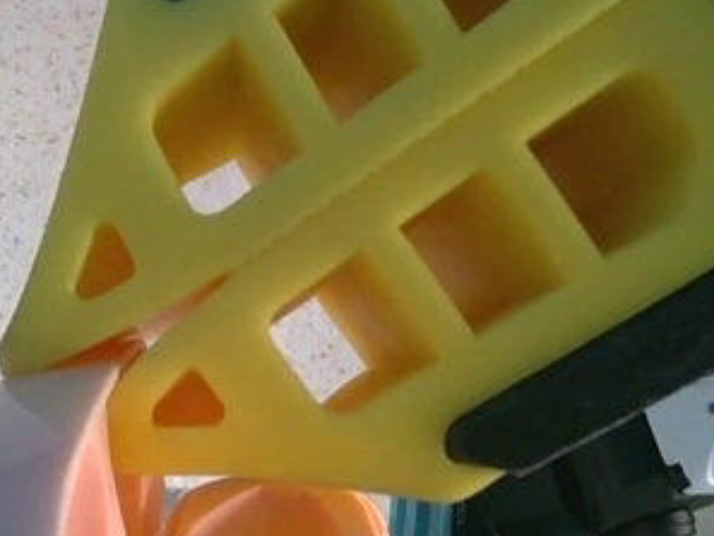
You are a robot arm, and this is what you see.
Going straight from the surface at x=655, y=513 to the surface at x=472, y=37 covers 18.4 inches.
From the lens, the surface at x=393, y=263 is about 2.8 inches away.
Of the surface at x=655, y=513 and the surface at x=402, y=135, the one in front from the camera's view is the surface at x=402, y=135.
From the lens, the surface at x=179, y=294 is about 2.9 inches away.
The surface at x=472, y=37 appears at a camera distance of 2.7 inches.
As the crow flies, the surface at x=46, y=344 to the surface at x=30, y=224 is 14.8 inches.
